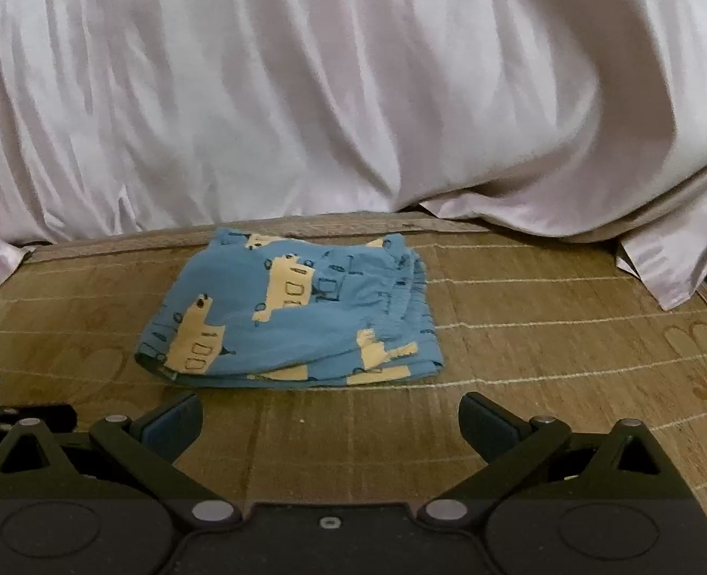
**Question:** Find the depth of the spot at 103,378.
**Answer:** ~29.4 centimeters

**Question:** Find the depth of the spot at 219,100.
**Answer:** ~41.2 centimeters

**Question:** Find the depth of the spot at 126,18.
**Answer:** ~33.0 centimeters

**Question:** Find the depth of the spot at 338,478.
**Answer:** ~22.3 centimeters

**Question:** Find the depth of the spot at 68,127.
**Answer:** ~43.9 centimeters

